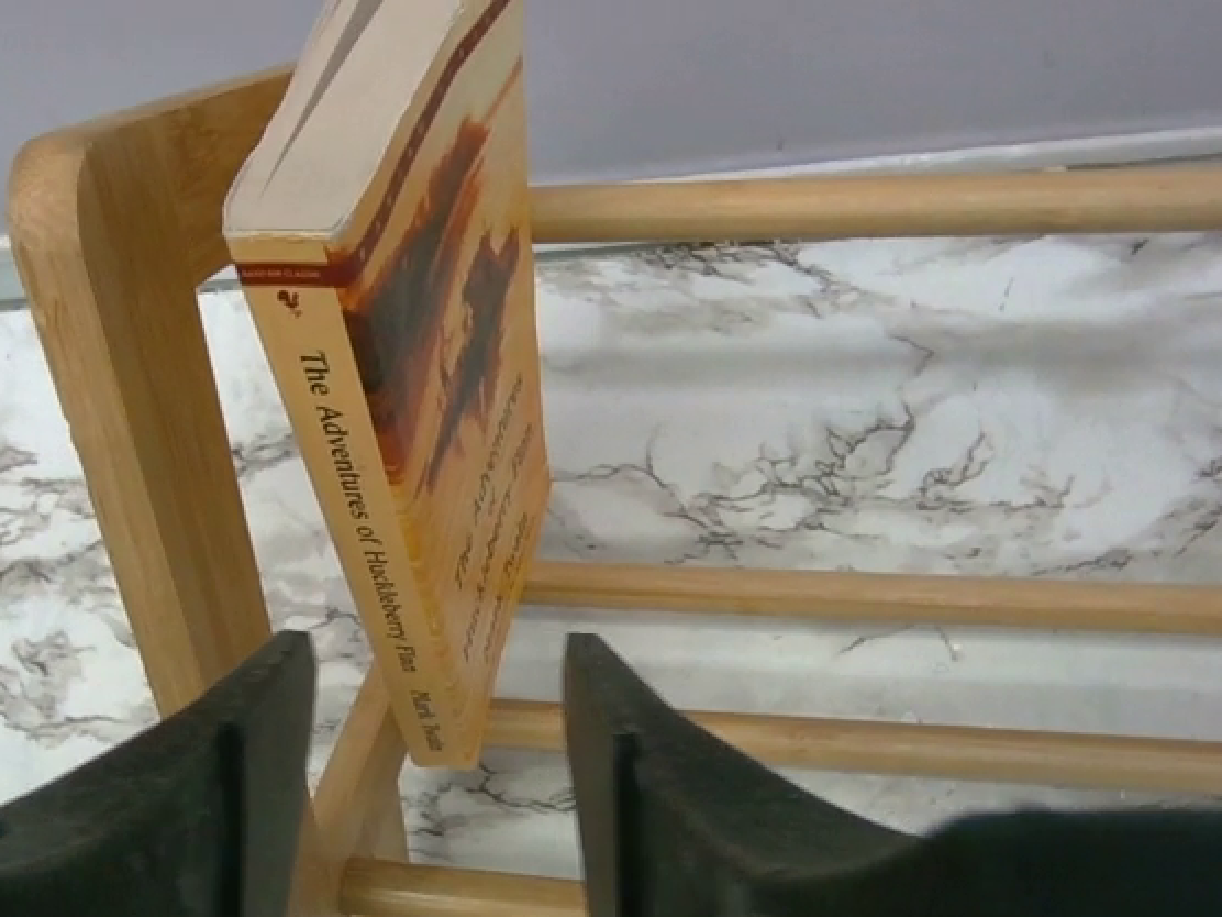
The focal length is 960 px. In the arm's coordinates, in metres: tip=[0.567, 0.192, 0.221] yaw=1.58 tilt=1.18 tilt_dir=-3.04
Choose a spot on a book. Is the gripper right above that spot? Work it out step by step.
Book: pixel (376, 207)
Spot straight below the gripper: (569, 748)
Offset right in the image ~ -0.002 m
Offset up in the image ~ 0.064 m
Image right, in the arm's axes = (cos(yaw), sin(yaw)) = (cos(1.58), sin(1.58)) = (-0.009, 1.000)
Image up, in the arm's axes = (-sin(yaw), cos(yaw)) = (-1.000, -0.009)
Move = offset right * image right + offset up * image up = -0.002 * (-0.009, 1.000) + 0.064 * (-1.000, -0.009) = (-0.064, -0.003) m
New position = tip + move = (0.567, 0.192) + (-0.064, -0.003) = (0.503, 0.189) m
Distance to move = sqrt((-0.064)**2 + (-0.003)**2) = 0.064 m
Lined up (within 0.02 m)? 0.064 >= 0.02, so no
